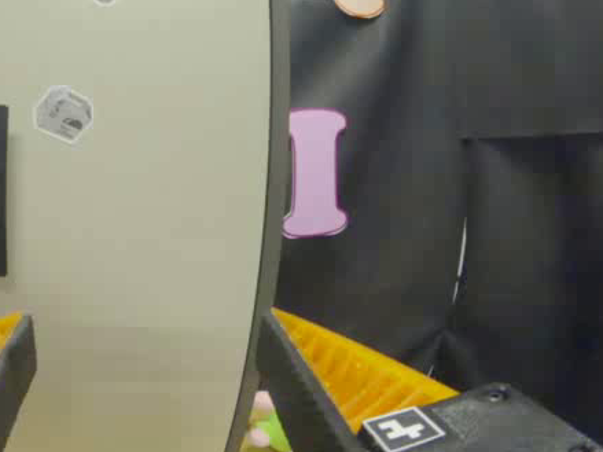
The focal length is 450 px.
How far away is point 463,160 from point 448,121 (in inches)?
4.44

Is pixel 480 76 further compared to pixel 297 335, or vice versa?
pixel 480 76

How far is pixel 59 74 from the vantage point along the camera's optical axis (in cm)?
28.3

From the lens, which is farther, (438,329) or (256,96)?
(438,329)

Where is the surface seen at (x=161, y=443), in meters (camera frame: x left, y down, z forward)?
(0.118, 0.263, 0.396)

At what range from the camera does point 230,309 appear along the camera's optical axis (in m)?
0.381

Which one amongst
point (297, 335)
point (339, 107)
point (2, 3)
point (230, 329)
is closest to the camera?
point (297, 335)

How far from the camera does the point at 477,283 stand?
1035 millimetres

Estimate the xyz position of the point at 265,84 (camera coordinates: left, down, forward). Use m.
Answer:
(0.025, -0.130, 0.345)

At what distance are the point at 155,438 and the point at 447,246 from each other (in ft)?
2.740

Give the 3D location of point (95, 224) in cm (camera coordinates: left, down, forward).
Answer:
(16.1, 0.2, 32.1)

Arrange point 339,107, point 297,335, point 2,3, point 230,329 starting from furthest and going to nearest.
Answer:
point 339,107
point 230,329
point 2,3
point 297,335

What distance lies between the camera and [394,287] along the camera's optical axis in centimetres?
100.6

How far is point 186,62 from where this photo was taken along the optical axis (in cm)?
31.7

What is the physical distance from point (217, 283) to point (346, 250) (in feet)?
1.934

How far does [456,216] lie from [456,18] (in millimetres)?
537

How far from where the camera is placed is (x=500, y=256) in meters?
0.982

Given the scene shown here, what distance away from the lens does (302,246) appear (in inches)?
35.15

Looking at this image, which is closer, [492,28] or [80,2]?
[80,2]

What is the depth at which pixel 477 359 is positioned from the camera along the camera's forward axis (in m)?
1.026

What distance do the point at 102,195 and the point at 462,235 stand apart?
36.88 inches

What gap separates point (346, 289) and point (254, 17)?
2.393 feet

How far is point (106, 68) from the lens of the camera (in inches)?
11.64
